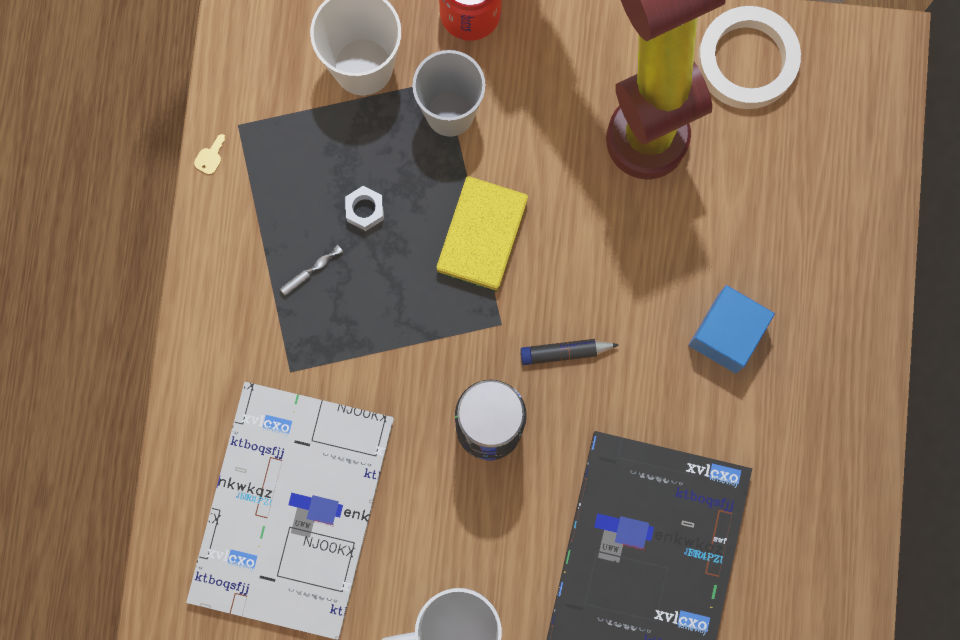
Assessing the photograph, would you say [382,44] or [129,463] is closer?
[382,44]

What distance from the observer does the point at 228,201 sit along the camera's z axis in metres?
1.73

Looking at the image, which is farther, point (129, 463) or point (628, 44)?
point (129, 463)

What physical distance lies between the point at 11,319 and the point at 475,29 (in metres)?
1.02

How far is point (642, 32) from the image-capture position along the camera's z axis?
1398mm

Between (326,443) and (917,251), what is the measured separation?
2.151 ft

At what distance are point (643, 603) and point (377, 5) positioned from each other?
668 millimetres

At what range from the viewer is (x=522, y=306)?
1713 millimetres

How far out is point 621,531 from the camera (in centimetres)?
165.4

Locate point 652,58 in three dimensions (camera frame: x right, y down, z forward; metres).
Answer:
(0.156, -0.236, 1.467)

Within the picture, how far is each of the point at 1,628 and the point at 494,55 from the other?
45.82 inches

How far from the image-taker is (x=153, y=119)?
96.39 inches

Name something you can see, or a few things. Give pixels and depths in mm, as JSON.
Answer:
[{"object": "nut", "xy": [361, 196], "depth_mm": 1715}]

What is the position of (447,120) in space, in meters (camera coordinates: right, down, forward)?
(-0.033, -0.202, 1.641)

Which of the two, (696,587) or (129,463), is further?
(129,463)

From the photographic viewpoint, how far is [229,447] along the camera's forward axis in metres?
1.67

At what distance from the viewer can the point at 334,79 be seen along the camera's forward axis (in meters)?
1.75

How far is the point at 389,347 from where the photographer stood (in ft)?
5.59
